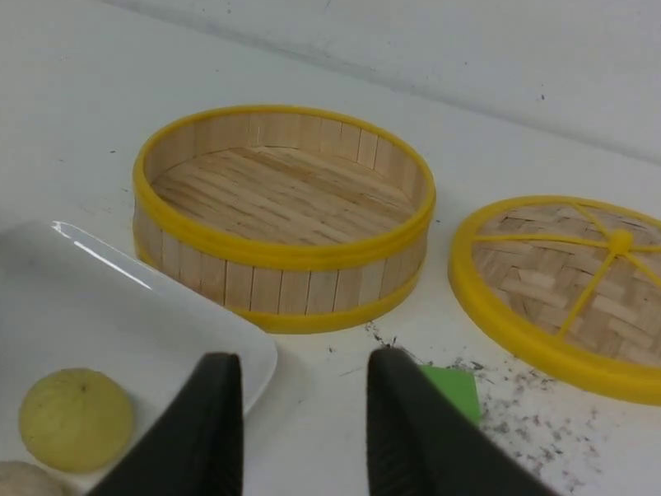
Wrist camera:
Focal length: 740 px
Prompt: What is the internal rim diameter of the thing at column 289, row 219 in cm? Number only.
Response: 21

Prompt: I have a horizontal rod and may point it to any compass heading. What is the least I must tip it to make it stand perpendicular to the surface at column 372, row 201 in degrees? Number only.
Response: 88

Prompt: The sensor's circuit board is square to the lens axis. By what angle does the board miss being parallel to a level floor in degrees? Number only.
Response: 56

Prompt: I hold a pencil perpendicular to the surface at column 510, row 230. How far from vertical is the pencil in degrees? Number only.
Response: 14

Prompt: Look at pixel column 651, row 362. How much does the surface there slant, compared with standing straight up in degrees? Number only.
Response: 80

